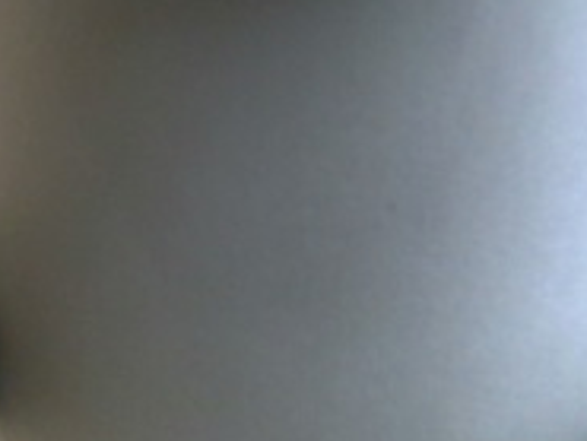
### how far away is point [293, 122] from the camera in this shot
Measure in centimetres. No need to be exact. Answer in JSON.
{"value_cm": 5}

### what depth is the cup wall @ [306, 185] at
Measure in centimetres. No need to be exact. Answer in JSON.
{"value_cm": 5}

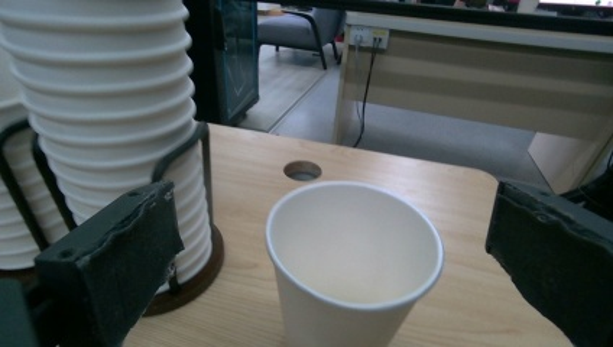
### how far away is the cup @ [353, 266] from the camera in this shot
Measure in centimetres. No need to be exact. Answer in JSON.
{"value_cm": 22}

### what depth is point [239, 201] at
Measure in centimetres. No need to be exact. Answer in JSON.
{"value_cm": 35}

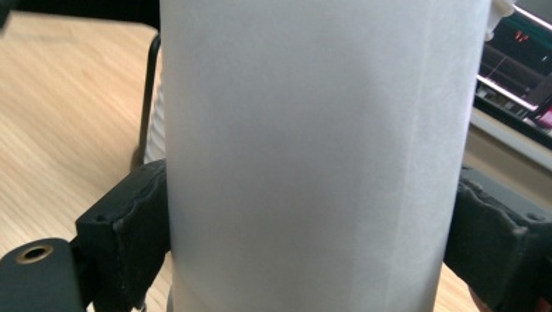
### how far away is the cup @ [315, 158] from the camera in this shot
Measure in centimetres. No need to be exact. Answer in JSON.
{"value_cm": 5}

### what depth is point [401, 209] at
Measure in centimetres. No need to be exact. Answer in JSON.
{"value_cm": 6}

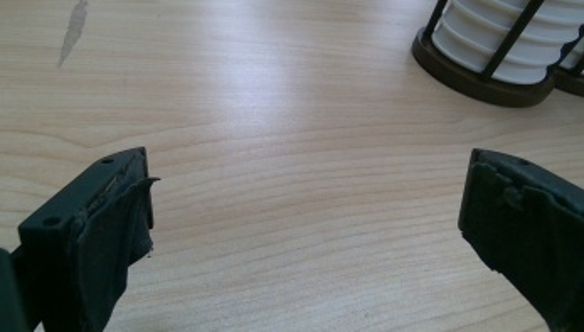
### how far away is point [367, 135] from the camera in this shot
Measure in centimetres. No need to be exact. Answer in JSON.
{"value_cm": 21}

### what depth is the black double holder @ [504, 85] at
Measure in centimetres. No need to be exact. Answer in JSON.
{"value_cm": 26}

